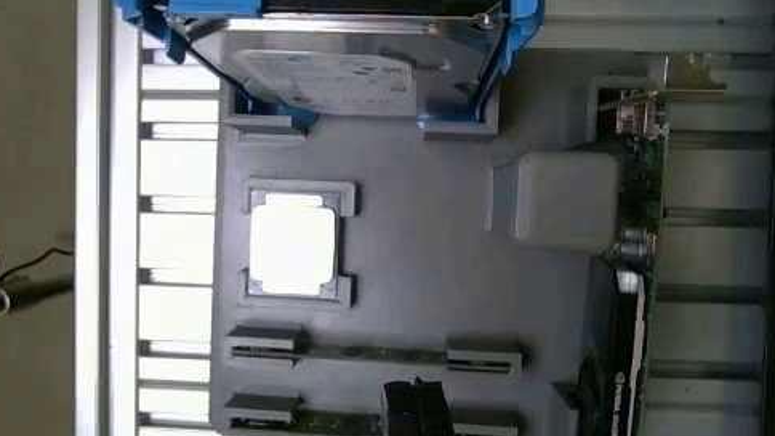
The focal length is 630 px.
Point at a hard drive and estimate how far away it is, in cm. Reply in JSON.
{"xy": [333, 76], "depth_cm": 23.3}
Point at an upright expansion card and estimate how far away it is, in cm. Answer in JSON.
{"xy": [628, 316], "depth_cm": 24.5}
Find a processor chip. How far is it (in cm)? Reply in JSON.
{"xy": [293, 241], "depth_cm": 31.4}
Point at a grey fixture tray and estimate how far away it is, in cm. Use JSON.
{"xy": [493, 298], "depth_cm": 32.1}
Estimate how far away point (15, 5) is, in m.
1.209
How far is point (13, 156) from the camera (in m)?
1.217
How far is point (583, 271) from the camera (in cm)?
31.7
